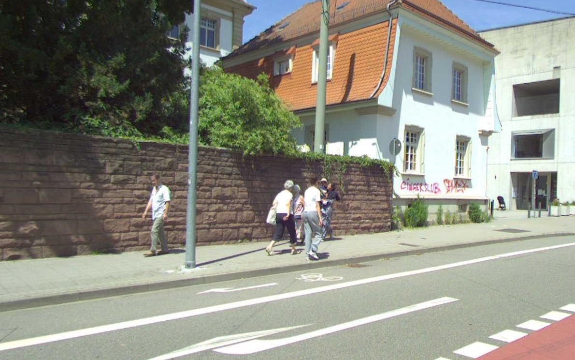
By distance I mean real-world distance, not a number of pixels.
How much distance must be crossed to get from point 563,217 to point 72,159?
26409 mm

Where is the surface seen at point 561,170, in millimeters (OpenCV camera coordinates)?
(19754, -658, 33327)

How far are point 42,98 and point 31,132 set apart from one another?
427 centimetres

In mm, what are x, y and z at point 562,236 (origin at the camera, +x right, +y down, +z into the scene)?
(10284, 2041, 17244)

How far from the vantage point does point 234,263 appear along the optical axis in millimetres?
9337

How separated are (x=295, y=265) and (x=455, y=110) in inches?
559

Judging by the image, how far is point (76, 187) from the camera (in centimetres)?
988

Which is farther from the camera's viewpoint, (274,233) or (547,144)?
(547,144)

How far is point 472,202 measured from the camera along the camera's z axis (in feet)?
71.0

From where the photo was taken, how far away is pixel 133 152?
10.6 m

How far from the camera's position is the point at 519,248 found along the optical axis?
13289mm

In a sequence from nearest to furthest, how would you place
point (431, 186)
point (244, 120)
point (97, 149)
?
point (97, 149), point (244, 120), point (431, 186)

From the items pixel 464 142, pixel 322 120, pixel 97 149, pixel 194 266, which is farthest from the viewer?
pixel 464 142

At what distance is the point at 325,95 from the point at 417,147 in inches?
214

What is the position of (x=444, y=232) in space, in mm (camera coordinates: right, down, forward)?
(5438, 1770, 16255)

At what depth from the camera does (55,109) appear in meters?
11.6

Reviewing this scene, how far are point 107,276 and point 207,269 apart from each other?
1666mm

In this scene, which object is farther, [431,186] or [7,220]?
[431,186]

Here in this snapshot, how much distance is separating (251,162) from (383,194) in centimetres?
565

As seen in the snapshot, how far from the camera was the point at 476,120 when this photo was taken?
2215 cm

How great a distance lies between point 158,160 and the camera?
10975 millimetres

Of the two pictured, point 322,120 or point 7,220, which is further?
point 322,120

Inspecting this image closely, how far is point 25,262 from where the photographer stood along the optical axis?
350 inches
